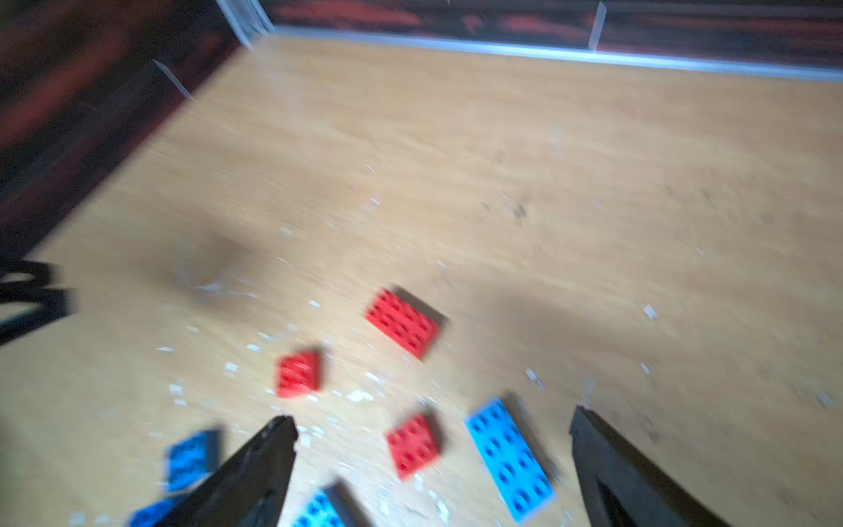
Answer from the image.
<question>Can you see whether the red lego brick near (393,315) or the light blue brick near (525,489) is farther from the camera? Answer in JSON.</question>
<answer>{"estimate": "red lego brick"}</answer>
